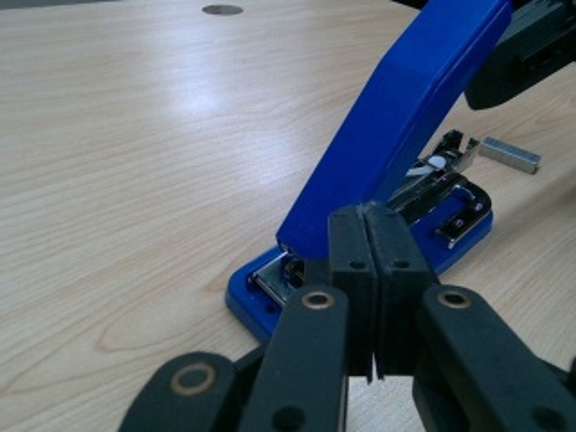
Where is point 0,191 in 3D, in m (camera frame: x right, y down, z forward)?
(-0.146, -0.012, 0.211)

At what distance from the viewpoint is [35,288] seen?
0.164 metres

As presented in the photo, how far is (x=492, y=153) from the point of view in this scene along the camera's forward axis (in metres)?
0.239

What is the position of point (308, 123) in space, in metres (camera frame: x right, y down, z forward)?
(0.015, -0.064, 0.272)

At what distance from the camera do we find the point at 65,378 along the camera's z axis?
0.446 ft

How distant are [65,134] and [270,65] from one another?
0.178m

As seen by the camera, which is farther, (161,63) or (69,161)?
(161,63)

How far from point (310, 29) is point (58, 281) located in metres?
0.378

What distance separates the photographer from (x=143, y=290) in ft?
0.536

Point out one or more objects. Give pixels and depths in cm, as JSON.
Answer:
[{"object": "staple strip", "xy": [510, 155], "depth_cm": 23.1}]

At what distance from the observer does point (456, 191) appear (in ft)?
0.613

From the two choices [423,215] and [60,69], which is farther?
[60,69]

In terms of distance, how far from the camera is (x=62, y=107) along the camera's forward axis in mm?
282

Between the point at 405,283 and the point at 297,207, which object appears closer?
the point at 405,283

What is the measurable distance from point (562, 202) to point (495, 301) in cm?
9.6

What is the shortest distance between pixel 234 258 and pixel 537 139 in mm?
229

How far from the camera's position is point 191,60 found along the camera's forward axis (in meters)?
0.356

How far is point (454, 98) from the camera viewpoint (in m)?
0.124
